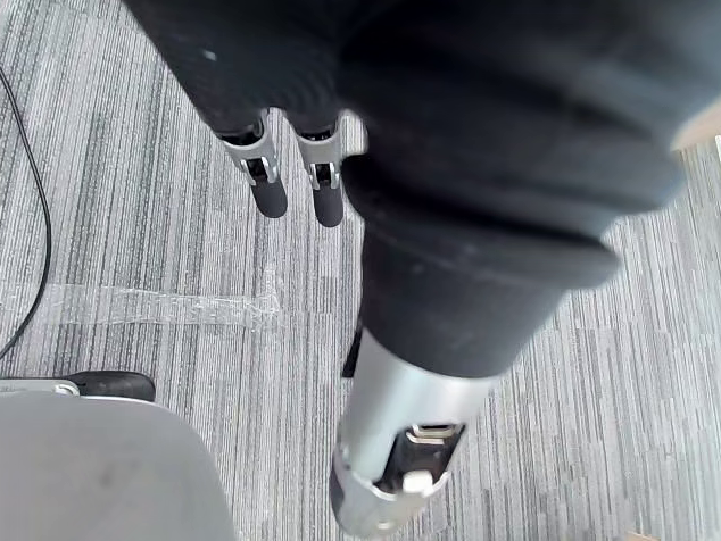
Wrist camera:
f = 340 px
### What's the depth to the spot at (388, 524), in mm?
~143 mm

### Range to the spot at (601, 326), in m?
~1.046 m

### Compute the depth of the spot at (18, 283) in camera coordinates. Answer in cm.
~48.3 cm

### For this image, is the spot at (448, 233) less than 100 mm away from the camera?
yep

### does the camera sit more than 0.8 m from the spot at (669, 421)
yep

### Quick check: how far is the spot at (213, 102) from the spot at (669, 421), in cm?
~158.4 cm

